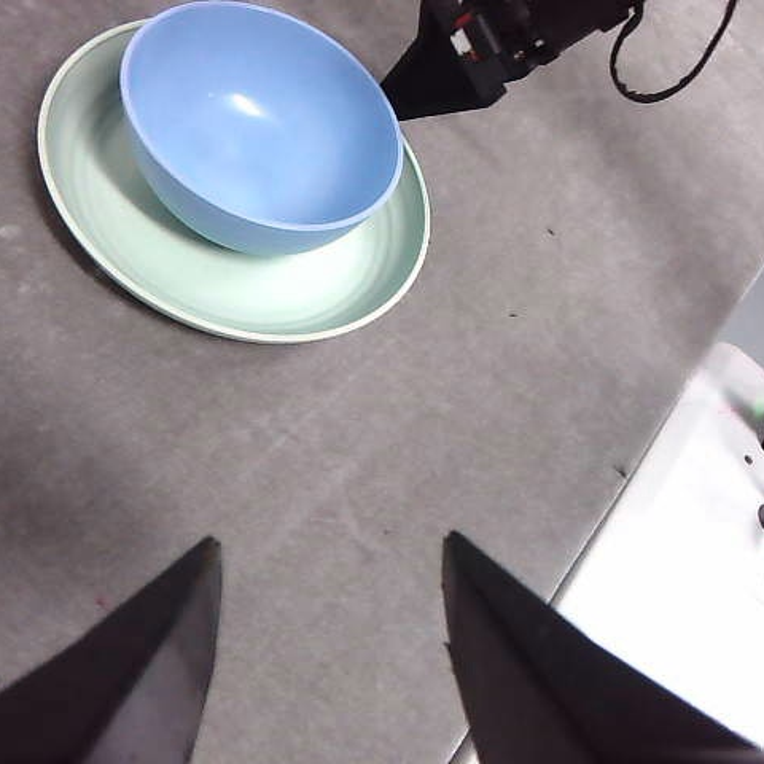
pre-approach fingertip alignment for the blue bowl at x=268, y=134 (cm; count left and down as positive) = 3.8, -6.0
side offset from the jaws to the green plate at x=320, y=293 (cm; count left as positive) = 0.8
fingertip plane to the blue bowl (cm) = 32.1
the green plate forward offset from the fingertips along the gripper's pointing direction (cm) = 26.5
